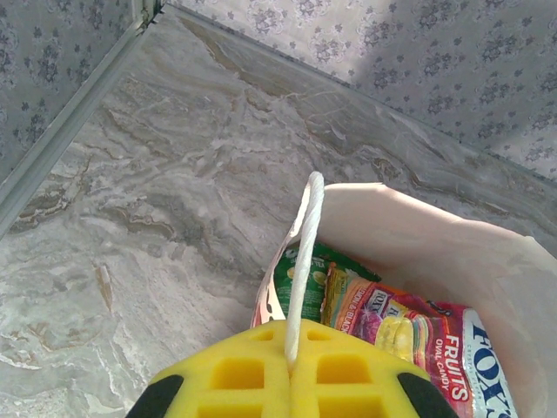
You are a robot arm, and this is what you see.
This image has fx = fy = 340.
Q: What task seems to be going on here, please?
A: Packing or unpacking candy packets
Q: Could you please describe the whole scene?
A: An open paper bag with a white rope handle stands on a grey marble-patterned surface, holding a colourful fruit candy packet and a green packet. Walls with a floral pattern meet in a corner behind it. A yellow gripper reaches in from the bottom of the view.
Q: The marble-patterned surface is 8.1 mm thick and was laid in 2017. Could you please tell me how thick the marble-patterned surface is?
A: The marble-patterned surface is 8.1 mm thick.
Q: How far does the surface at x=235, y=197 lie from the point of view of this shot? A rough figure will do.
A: 0.46 m
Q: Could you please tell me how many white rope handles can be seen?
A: One
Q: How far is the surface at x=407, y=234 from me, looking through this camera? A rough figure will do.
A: 0.24 m
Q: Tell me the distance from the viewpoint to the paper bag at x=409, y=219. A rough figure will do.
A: 0.22 m
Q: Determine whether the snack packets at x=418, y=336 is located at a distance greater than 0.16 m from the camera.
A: yes
